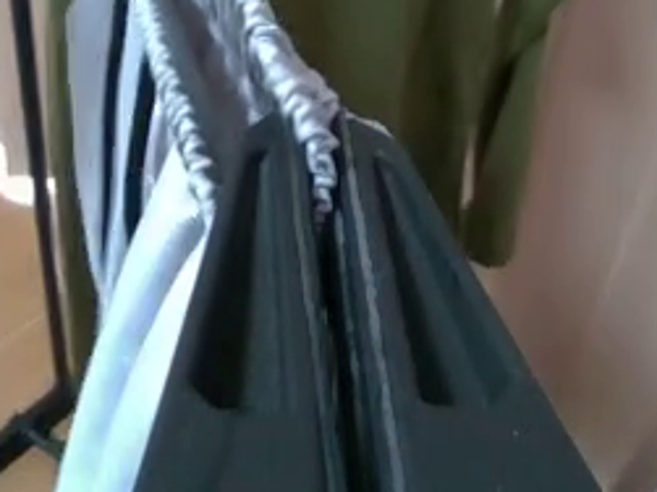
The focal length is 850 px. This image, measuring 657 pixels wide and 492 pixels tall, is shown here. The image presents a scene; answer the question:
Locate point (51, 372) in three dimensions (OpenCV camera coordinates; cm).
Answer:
(-37.6, 17.2, 113.7)

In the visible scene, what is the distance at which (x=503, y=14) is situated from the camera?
67.3 cm

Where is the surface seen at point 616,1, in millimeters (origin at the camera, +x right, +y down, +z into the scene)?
(246, -210, 735)

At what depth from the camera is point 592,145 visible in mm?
828

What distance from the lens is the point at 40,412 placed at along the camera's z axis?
1076mm

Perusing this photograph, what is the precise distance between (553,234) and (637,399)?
8.77 inches

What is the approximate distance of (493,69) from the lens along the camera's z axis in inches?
27.89

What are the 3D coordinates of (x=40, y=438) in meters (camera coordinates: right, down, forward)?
(-0.362, 0.242, 1.059)

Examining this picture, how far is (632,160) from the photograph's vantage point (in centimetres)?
82.1

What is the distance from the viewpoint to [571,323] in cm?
96.7

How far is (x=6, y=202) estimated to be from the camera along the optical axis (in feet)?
4.50

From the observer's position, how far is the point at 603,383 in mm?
994

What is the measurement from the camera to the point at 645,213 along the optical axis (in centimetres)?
84.5
